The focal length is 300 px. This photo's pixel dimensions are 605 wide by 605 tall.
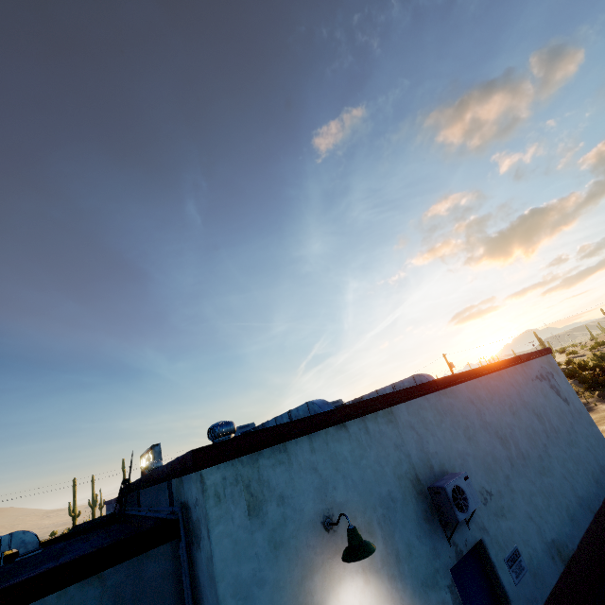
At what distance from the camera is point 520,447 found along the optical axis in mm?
7648

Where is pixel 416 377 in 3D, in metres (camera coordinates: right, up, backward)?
(4.27, -2.81, -11.33)

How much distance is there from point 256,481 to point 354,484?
169 centimetres

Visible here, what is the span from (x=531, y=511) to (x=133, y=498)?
10384 mm

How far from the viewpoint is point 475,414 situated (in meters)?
7.36

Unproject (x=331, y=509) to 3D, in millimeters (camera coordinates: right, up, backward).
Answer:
(422, -3036, -4426)

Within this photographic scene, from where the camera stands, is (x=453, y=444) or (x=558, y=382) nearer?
(x=453, y=444)

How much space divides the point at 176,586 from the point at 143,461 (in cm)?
1931

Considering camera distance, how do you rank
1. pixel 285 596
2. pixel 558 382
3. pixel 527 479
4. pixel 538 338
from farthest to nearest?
pixel 538 338, pixel 558 382, pixel 527 479, pixel 285 596

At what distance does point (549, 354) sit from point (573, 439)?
3.34 m

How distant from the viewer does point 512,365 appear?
9508mm

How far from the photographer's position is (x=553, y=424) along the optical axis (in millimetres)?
9102

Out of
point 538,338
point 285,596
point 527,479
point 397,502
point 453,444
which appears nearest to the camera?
point 285,596

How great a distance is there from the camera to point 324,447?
4.86m

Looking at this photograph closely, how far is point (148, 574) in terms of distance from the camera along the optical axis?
427 centimetres

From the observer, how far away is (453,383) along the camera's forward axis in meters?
7.41

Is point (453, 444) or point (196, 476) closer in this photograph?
point (196, 476)

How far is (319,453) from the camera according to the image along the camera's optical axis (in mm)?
4758

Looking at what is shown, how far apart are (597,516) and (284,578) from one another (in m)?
9.29

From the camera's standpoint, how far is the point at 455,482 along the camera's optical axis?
536 centimetres

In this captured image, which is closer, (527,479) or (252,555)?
(252,555)

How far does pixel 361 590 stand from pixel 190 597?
7.35ft

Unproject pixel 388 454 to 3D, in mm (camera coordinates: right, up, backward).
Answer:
(1537, -2725, -5434)
